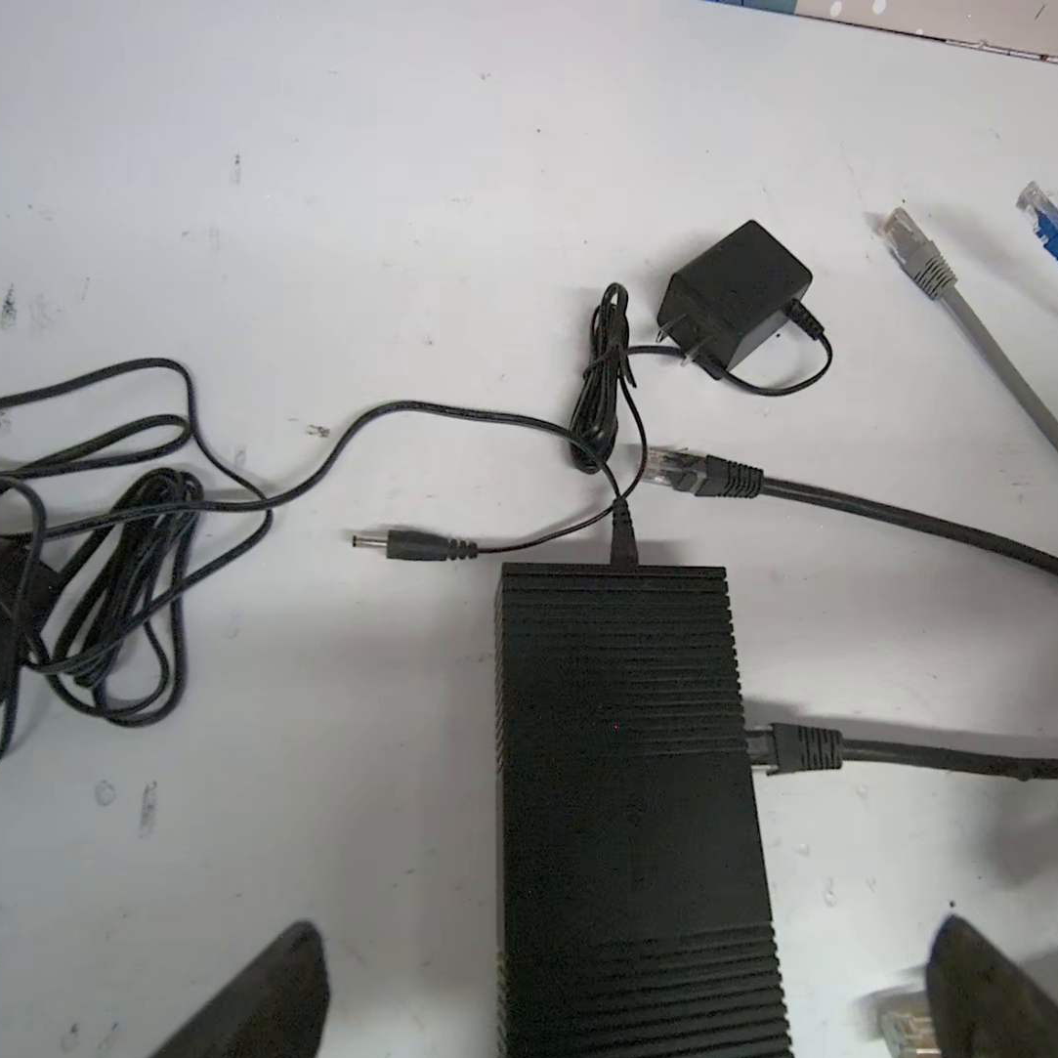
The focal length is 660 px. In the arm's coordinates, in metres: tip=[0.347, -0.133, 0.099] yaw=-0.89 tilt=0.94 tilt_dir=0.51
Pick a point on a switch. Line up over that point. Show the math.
Switch: pixel (633, 812)
Spot straight below the gripper: (553, 940)
Error right in the image: about 0.019 m
Error up in the image: about 0.026 m
Image right, in the arm's axes = (cos(yaw), sin(yaw)) = (cos(-0.89), sin(-0.89)) = (0.629, -0.777)
Image up, in the arm's axes = (-sin(yaw), cos(yaw)) = (0.777, 0.629)
Move = error right * image right + error up * image up = 0.019 * (0.629, -0.777) + 0.026 * (0.777, 0.629) = (0.032, 0.002) m
Target = tip + move = (0.347, -0.133) + (0.032, 0.002) = (0.379, -0.131) m
Distance to move = sqrt(0.032^2 + 0.002^2) = 0.032 m
Lined up before the move (within 0.02 m)? 0.032 >= 0.02, so no
